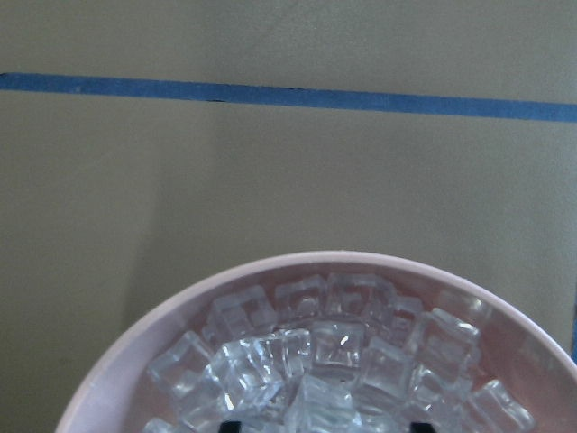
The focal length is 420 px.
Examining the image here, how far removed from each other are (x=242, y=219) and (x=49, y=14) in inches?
6.19

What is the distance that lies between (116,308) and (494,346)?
0.192 metres

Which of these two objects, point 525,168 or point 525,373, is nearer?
point 525,373

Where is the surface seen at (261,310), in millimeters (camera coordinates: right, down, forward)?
(-12, 43, 185)

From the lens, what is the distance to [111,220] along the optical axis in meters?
0.234

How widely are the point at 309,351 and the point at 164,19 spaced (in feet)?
0.630

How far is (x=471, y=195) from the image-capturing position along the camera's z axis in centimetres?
23.2

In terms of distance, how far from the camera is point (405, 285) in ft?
0.572

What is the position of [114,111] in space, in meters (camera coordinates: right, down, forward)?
(-0.098, -0.058, 0.233)

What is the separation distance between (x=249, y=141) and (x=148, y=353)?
121 millimetres

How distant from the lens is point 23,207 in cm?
23.4

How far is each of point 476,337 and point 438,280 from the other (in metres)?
0.051

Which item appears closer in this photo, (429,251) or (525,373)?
(525,373)

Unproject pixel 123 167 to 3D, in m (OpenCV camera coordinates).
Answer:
(-0.093, -0.027, 0.234)

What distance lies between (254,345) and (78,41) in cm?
19.1

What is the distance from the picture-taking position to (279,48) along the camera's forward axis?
23.1 centimetres

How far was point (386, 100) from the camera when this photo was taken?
23.2cm

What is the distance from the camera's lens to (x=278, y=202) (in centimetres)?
23.3

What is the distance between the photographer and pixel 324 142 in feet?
0.762

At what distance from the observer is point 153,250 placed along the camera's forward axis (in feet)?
0.769
